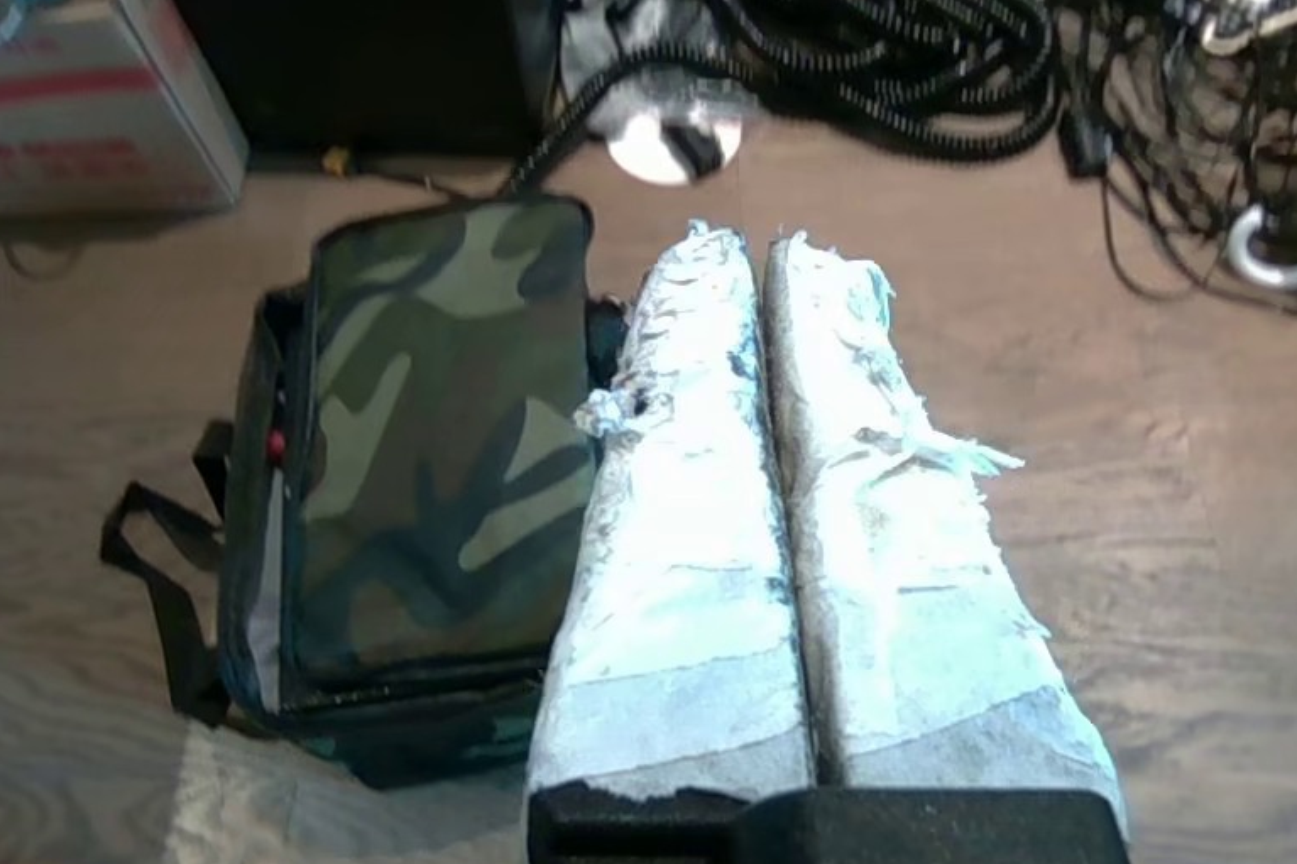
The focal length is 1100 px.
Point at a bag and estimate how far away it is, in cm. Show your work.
Position in the image: (398, 469)
Endpoints: (288, 738), (428, 208)
Span in the image = √((428 − 288)² + (738 − 208)²) = 548 px
True span ≈ 31.5 cm
Distance from the camera = focal length × true span ÷ span in the image = 1100 × 31.5 ÷ 548 = 63.2 cm
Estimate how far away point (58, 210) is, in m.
0.884
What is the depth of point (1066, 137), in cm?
88.1
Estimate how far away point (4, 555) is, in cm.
75.2
